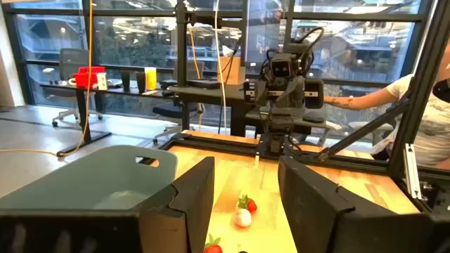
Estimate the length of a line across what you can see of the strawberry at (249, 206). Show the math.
Real span: about 4.2 cm
Endpoints: (240, 199), (255, 211)
Apparent span = sqrt((255 - 240)^2 + (211 - 199)^2) = 19 px
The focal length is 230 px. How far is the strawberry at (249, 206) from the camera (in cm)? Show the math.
Distance from the camera = focal length * real span / apparent span = 230 * 4.2 / 19 = 50.8 cm
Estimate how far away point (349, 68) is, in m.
2.960
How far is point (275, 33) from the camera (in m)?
1.171
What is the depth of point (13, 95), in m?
3.977
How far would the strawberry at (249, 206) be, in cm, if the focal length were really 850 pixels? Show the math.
Distance from the camera = focal length * real span / apparent span = 850 * 4.2 / 19 = 187.9 cm
